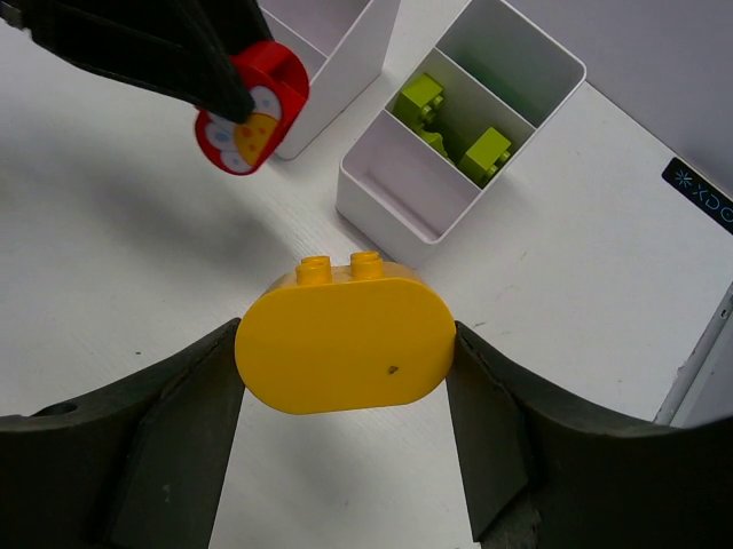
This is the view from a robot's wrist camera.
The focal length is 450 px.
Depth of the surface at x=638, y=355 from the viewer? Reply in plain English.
It's roughly 39.3 cm from the lens.
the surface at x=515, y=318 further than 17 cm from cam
Yep.
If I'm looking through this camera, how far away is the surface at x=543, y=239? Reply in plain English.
Roughly 41.2 cm.
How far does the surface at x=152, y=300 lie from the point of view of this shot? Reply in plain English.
Estimated at 34.9 cm.
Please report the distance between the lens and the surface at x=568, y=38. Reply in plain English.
Its depth is about 45.1 cm.
